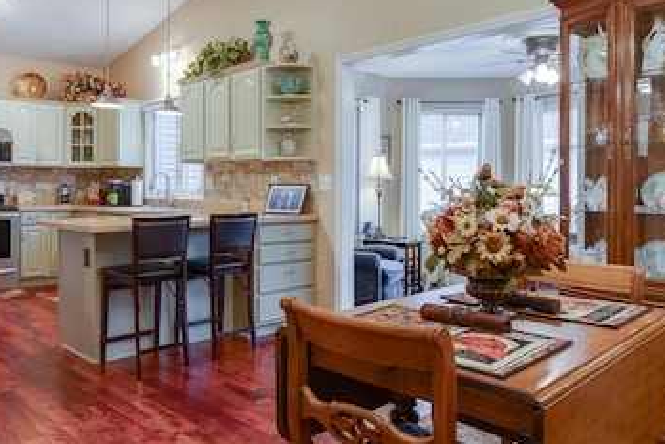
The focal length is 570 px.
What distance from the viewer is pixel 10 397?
9.75 ft

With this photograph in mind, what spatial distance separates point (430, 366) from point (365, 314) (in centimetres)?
60

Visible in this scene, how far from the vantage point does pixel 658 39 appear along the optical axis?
2541 millimetres

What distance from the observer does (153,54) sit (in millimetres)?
6215

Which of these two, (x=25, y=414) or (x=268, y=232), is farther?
(x=268, y=232)

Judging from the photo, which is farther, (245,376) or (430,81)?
(430,81)

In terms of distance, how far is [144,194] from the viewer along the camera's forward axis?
21.3 feet

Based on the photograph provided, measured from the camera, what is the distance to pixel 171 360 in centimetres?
363

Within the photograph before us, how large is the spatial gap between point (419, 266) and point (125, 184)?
3465 millimetres

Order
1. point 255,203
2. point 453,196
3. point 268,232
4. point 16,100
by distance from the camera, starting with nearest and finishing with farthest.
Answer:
point 453,196 → point 268,232 → point 255,203 → point 16,100

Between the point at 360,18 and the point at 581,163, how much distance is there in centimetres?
197

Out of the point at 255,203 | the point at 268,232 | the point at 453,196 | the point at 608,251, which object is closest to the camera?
the point at 453,196

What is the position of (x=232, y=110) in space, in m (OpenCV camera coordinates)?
(-0.85, -0.94, 4.68)

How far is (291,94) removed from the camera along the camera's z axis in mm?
4374

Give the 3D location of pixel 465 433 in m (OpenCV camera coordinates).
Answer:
(0.60, 0.95, 2.68)

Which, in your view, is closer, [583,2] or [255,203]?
[583,2]

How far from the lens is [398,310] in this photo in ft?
5.63

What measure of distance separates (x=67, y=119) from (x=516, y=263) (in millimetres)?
6183

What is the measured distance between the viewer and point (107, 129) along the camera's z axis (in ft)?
21.5

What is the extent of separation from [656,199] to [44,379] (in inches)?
130

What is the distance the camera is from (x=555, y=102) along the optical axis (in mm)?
6230

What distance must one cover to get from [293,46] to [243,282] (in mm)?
1887

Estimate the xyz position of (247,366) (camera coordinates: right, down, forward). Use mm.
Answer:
(-531, 882, 3550)
